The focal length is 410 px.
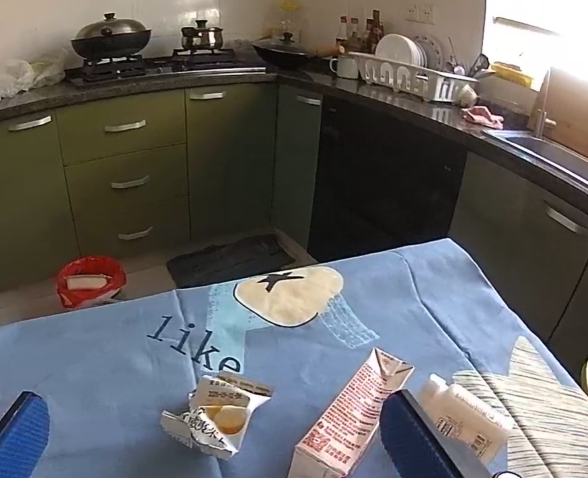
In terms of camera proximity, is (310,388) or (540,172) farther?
(540,172)

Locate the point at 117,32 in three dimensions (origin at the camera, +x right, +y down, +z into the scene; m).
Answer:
(-0.592, -0.775, 1.249)

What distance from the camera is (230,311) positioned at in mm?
370

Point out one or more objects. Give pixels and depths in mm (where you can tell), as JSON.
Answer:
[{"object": "red bucket", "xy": [89, 280], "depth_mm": 1166}, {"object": "small white bottle", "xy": [466, 422], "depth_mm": 253}, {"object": "blue tablecloth", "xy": [92, 379], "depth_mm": 288}, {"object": "sink", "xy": [562, 161]}, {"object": "crumpled wrapper", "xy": [215, 422], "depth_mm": 259}, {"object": "carton", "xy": [351, 419], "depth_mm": 246}]

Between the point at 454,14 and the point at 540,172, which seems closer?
the point at 540,172

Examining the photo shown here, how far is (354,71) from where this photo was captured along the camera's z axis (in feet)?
4.986

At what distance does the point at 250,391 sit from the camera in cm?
29.3

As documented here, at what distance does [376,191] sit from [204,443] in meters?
1.135

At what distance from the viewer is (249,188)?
1.707 m

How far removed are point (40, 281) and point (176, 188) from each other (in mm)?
646

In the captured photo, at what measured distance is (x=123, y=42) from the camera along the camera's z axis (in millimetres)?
1297

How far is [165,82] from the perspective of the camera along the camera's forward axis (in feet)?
4.273

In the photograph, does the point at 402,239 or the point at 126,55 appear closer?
the point at 402,239

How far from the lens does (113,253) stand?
1.463 meters

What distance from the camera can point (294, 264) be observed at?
68.60 inches

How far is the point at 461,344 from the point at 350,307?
130mm

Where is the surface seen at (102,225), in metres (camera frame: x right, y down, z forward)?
(-0.700, -0.063, 1.387)

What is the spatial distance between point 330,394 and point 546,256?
773 millimetres
